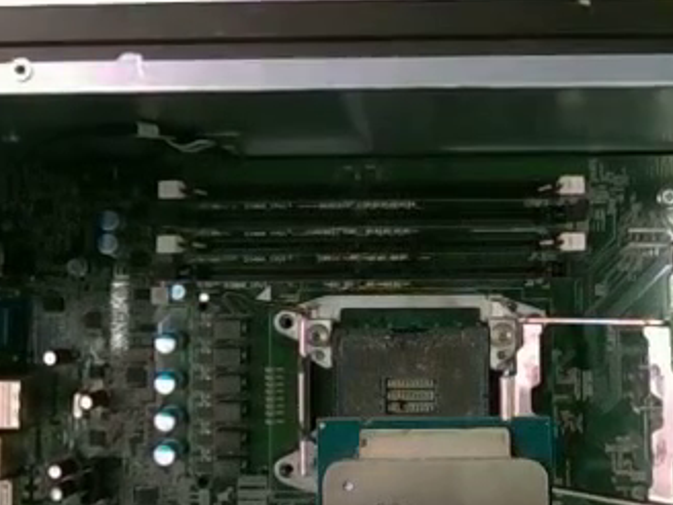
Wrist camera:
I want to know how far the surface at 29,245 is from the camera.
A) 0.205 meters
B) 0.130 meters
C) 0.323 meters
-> C
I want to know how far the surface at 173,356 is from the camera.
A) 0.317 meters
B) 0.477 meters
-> A
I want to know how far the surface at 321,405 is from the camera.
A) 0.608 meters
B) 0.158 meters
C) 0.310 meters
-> C
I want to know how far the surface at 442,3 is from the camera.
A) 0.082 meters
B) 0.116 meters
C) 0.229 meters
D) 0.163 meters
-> D
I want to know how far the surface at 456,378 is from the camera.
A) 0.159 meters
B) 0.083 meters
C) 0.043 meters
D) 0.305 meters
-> D
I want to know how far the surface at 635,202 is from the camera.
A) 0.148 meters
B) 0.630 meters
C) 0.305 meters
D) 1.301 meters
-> C
